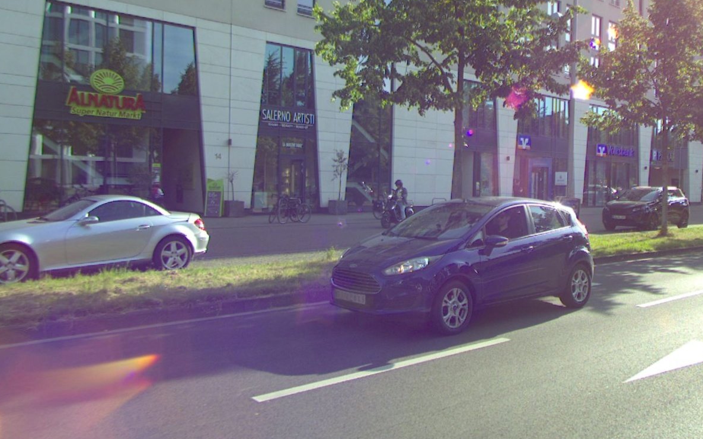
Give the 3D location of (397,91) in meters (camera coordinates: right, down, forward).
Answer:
(0.88, -2.35, 11.06)

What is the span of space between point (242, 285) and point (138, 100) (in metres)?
15.0

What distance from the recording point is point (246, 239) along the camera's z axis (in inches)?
622

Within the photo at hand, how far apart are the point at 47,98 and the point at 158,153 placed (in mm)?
3914

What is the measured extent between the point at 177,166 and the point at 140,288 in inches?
747

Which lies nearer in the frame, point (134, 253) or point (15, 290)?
point (15, 290)

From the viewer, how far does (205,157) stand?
22496 millimetres

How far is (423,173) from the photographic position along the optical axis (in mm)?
29551

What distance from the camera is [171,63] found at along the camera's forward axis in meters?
21.7

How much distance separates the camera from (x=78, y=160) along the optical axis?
66.4 feet

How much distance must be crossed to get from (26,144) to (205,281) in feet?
56.1

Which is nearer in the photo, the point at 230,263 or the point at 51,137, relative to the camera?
the point at 230,263

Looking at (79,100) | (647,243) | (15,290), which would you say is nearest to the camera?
(15,290)

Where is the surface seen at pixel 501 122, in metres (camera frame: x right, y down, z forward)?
(8.60, -5.33, 33.09)

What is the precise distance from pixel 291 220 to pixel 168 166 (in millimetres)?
7814

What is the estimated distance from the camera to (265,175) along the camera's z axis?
1197 inches

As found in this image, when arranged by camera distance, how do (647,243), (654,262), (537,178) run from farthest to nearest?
(537,178) > (647,243) > (654,262)

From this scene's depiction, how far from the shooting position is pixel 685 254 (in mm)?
14689

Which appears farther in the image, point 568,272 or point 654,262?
point 654,262

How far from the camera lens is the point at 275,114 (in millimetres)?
24318

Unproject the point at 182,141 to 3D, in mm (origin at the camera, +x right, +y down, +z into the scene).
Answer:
(-7148, -3196, 25174)

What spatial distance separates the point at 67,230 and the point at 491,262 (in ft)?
21.2

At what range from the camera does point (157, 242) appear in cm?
1019
